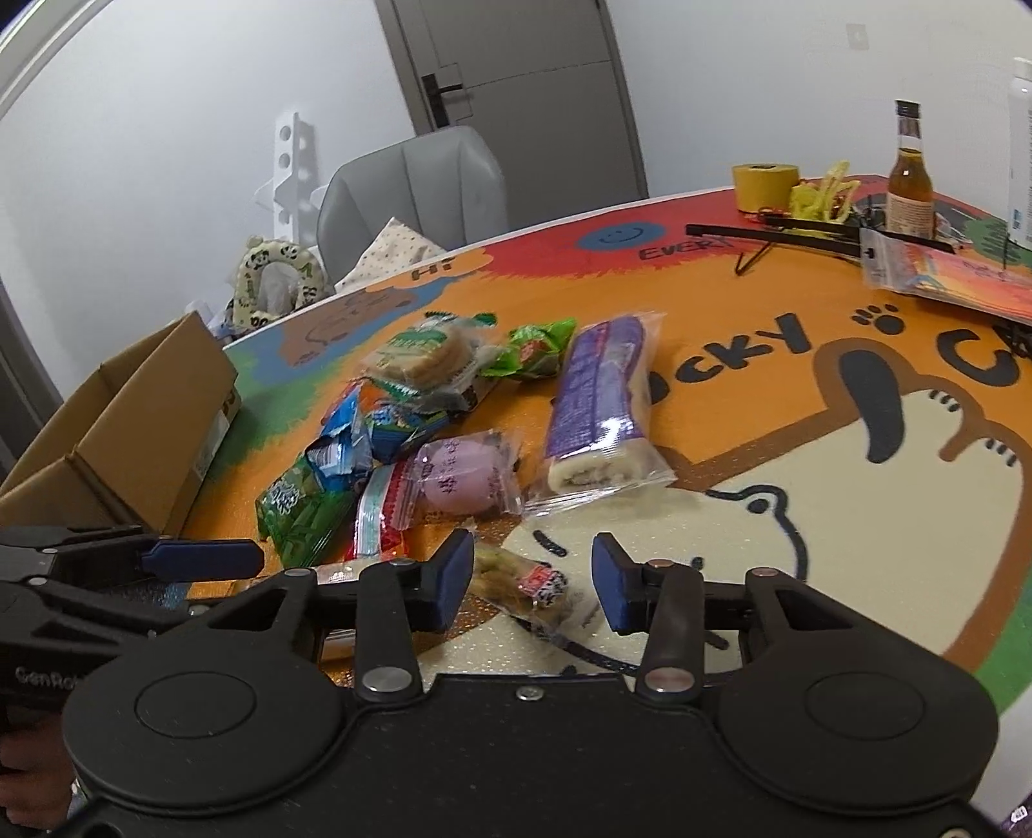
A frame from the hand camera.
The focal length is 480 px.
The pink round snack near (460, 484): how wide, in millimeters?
Approximately 31 mm.
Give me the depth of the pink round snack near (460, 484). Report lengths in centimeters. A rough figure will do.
Estimated at 21 cm.
